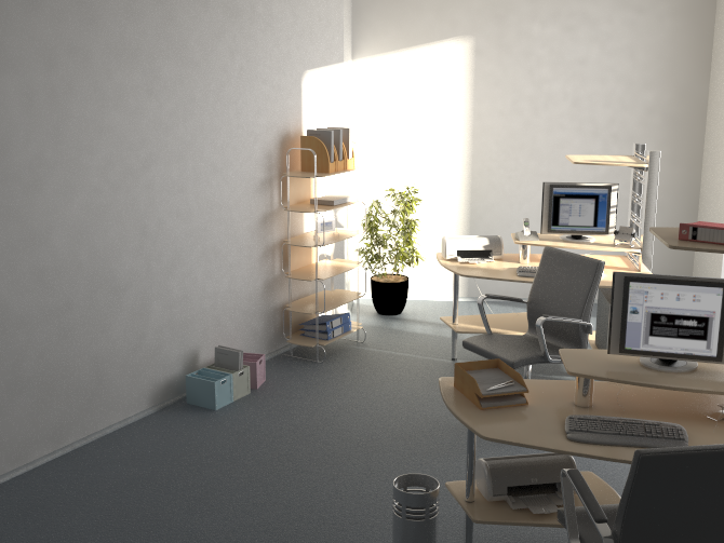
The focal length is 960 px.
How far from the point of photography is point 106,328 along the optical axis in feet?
18.6

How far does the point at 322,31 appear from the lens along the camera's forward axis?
7263 mm

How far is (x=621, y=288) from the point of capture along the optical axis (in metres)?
4.25

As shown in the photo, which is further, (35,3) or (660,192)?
(660,192)

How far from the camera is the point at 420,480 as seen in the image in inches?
174

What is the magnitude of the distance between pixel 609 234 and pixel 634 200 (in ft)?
1.21

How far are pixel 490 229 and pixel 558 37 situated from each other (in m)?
1.73

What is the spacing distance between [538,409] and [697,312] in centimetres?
79

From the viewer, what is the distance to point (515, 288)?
28.6 feet

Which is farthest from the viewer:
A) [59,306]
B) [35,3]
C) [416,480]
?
[59,306]

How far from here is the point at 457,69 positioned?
830 cm

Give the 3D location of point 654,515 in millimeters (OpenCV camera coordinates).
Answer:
(948, 794, 3157)

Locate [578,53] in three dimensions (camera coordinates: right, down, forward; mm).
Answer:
(1822, -1840, 8210)

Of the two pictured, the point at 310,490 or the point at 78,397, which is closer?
the point at 310,490

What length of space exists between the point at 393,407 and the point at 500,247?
1584 millimetres

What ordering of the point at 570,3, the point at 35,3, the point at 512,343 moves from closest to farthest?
1. the point at 35,3
2. the point at 512,343
3. the point at 570,3

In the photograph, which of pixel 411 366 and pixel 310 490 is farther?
pixel 411 366

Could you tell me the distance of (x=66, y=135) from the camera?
17.1 feet

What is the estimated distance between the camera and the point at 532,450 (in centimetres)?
556

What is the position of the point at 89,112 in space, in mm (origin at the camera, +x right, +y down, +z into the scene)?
(-1540, -896, 5348)

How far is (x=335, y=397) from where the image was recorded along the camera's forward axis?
636 cm

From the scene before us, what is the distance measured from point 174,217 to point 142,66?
974 millimetres

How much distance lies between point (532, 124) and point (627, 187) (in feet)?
3.25
